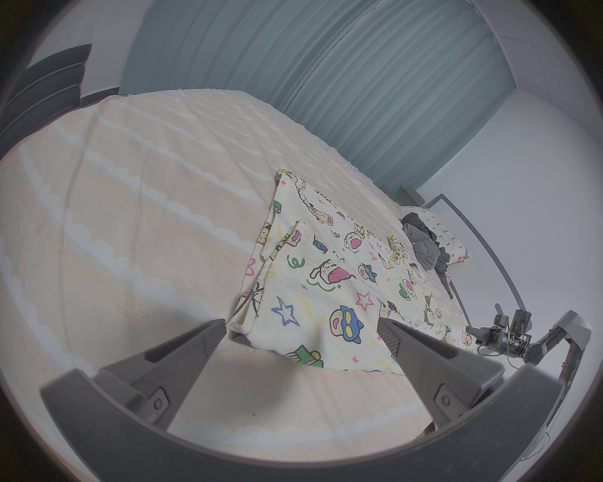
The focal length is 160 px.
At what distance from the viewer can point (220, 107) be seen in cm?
38.6

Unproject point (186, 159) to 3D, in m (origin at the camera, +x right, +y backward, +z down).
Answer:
(-0.158, -0.181, -0.113)

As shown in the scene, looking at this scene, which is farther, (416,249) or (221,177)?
(416,249)

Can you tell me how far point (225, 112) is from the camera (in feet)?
1.244

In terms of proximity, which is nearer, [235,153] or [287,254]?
[287,254]

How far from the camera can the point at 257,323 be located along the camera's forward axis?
0.100 meters

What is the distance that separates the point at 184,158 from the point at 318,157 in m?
0.538

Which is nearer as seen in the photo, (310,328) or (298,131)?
(310,328)

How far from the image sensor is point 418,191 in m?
1.643

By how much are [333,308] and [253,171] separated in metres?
0.243

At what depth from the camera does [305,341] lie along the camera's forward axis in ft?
0.371

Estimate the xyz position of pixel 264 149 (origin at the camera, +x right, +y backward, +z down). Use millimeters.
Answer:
(-84, -349, -217)

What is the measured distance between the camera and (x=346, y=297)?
0.181 meters

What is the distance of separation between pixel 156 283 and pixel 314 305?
130 mm

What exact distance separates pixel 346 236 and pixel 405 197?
71.45 inches

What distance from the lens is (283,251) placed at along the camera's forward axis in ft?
0.563

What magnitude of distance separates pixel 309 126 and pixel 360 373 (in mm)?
1519

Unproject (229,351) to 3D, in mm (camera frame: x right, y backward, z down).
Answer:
(-48, -92, 75)

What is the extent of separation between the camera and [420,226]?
815mm

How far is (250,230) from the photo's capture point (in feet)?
0.585

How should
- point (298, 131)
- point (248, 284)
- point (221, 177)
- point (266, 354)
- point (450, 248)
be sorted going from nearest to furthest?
point (266, 354)
point (248, 284)
point (221, 177)
point (298, 131)
point (450, 248)

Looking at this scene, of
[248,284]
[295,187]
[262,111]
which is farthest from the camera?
[262,111]

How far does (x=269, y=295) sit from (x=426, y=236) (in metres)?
0.919
